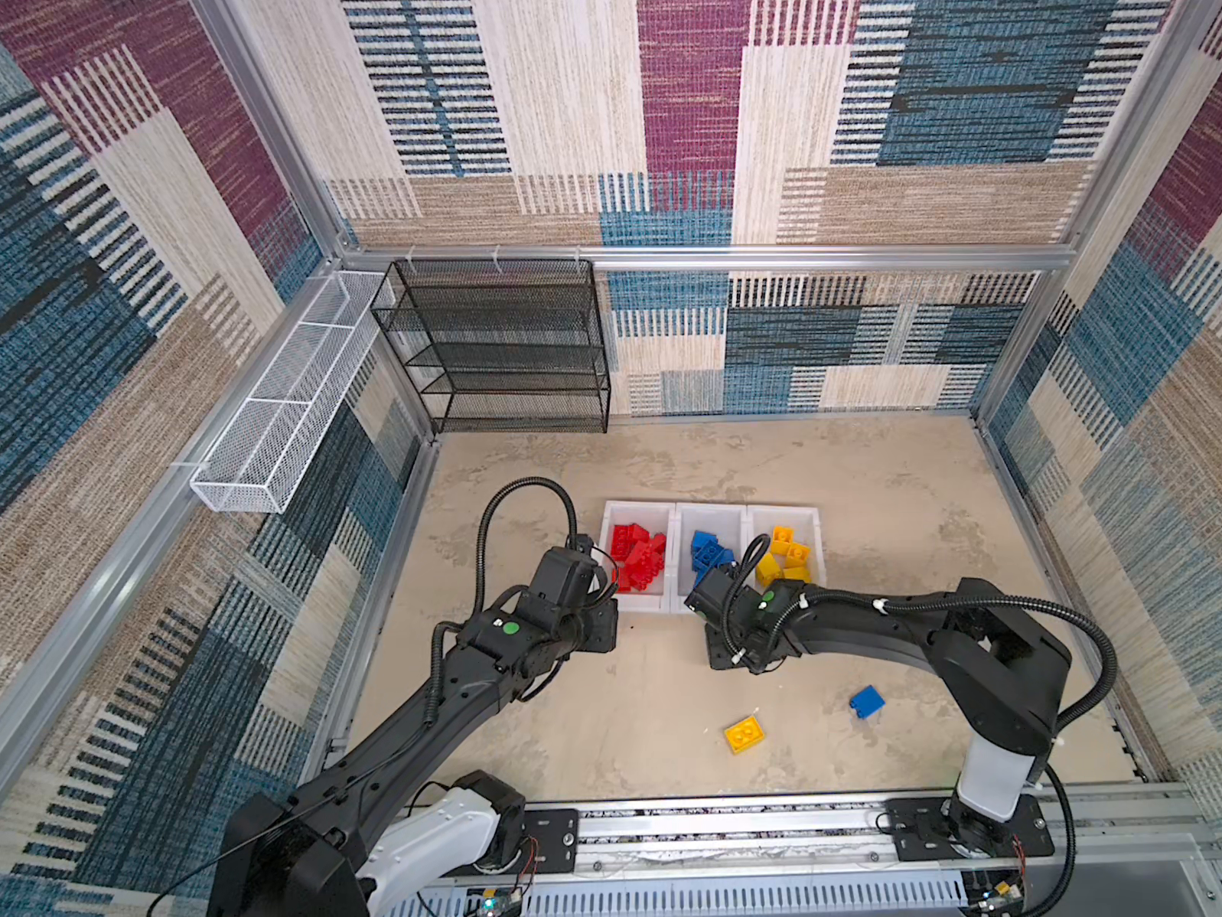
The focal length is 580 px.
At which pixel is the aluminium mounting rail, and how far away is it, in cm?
(773, 859), 73.9 cm
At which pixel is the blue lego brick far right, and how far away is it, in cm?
(867, 701), 85.2 cm
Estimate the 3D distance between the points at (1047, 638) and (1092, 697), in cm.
5.3
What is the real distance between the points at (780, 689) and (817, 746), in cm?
9.2
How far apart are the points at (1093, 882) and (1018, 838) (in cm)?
8.4
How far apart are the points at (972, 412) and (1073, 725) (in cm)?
87.9
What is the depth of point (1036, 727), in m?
0.460
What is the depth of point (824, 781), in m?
0.793
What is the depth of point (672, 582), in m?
0.906
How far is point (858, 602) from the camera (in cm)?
56.9
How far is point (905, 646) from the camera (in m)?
0.526
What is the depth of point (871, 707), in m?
0.852
